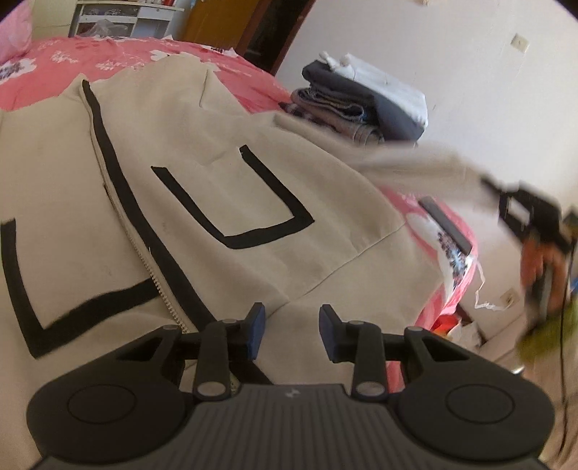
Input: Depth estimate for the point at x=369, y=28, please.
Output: around 1.155m
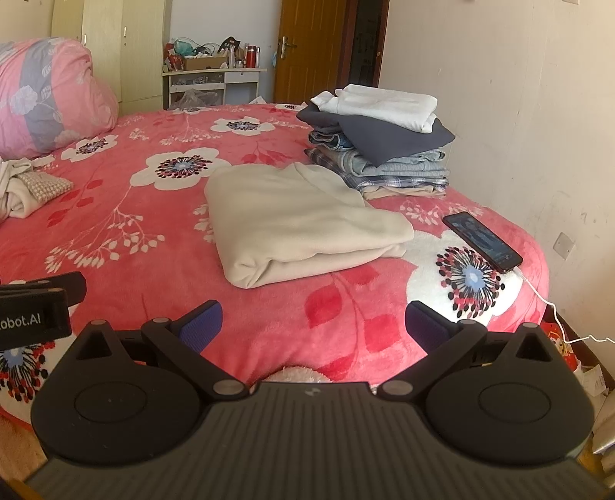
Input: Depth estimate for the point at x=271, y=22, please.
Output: around 2.038m
